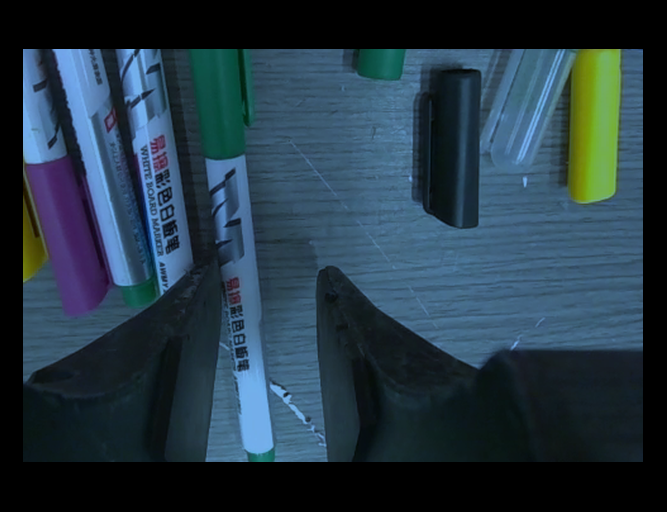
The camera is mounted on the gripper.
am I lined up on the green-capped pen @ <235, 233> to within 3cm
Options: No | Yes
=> Yes
